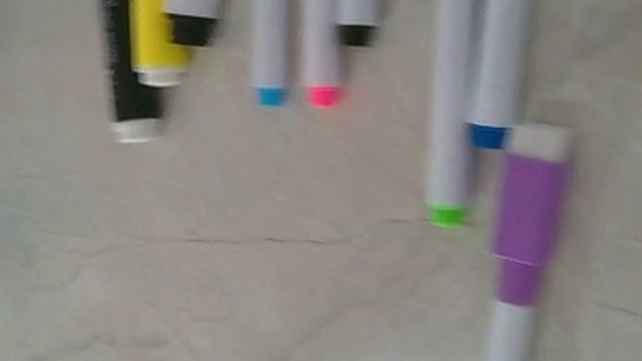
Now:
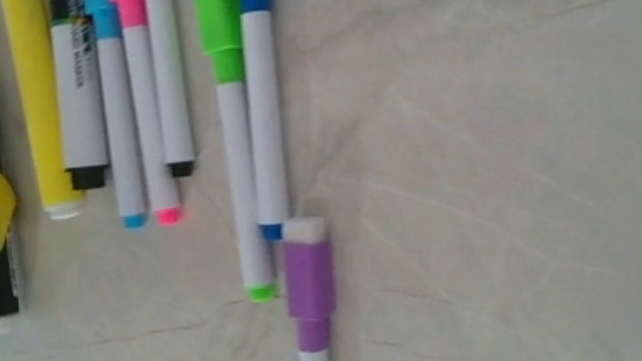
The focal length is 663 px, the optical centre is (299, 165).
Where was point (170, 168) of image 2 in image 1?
[340, 32]
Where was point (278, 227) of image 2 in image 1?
[499, 132]
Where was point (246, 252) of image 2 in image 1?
[437, 159]
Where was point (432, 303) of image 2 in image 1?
out of view
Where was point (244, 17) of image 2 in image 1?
out of view
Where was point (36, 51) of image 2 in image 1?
out of view
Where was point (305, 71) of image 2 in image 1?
out of view
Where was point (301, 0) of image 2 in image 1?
out of view
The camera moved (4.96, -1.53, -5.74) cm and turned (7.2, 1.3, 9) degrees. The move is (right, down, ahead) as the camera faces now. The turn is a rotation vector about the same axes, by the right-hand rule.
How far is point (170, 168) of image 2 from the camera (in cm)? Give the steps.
Match in image 1: (340, 32)
Lens distortion: small
Corrected for the turn = (340, 32) rotated by (-7.2, -1.3, -9) degrees = (310, 113)
Disparity in x = 310 - 170 = 140 px
Pixels from centre = 310 - 299 = 11 px
Depth = (focal length * move right - pixels from centre * move ahead) / disparity = (663 * 4.96 - 11 * (-5.74)) / 140 = (3288.48 - (-63.14)) / 140 = 3351.62 / 140 = 23.9 cm
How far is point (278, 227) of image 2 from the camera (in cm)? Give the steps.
Match in image 1: (499, 132)
Lens distortion: small
Corrected for the turn = (499, 132) rotated by (-7.2, -1.3, -9) degrees = (481, 186)
Disparity in x = 481 - 278 = 203 px
Pixels from centre = 481 - 299 = 182 px
Depth = (focal length * move right - pixels from centre * move ahead) / disparity = (663 * 4.96 - 182 * (-5.74)) / 203 = (3288.48 - (-1044.68)) / 203 = 4333.16 / 203 = 21.3 cm
